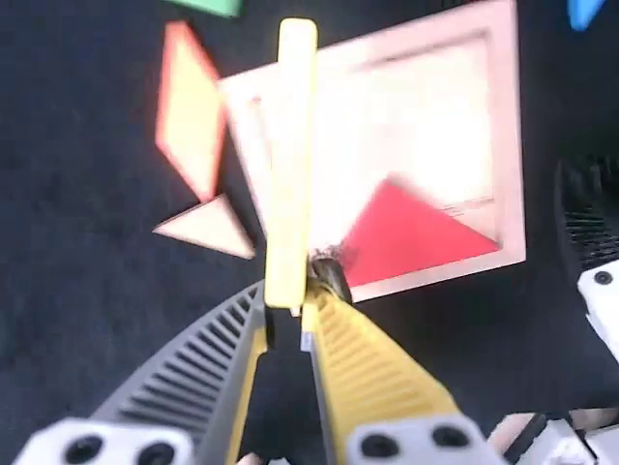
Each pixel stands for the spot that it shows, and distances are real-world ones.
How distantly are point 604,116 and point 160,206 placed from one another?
0.203 m

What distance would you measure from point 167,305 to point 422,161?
0.479 ft

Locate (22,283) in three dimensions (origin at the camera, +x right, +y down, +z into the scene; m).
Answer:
(-0.140, 0.029, 0.223)

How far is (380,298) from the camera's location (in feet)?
0.754

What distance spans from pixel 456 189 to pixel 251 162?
9.6 cm

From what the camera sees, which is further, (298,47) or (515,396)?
(515,396)

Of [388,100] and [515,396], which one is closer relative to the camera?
[388,100]

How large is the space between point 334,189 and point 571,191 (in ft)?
0.344

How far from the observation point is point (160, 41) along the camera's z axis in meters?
0.182

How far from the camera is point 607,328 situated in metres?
0.147

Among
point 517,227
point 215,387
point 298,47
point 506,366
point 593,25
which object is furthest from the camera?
point 506,366

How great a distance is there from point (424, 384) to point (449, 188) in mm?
134

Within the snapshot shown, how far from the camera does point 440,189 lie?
20.5cm

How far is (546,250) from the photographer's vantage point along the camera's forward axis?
0.218 meters

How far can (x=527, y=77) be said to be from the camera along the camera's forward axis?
186 mm

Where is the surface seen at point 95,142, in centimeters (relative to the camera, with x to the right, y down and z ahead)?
(-9.1, -3.7, 19.8)

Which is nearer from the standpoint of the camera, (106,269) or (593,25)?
(593,25)

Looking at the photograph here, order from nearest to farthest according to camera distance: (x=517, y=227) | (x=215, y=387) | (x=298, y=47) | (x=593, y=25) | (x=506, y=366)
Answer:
(x=215, y=387) → (x=298, y=47) → (x=593, y=25) → (x=517, y=227) → (x=506, y=366)

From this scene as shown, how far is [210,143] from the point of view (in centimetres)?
19.1

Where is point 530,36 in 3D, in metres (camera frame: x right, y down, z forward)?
(0.094, -0.077, 0.179)

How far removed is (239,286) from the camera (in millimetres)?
225

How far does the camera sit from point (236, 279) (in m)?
0.223
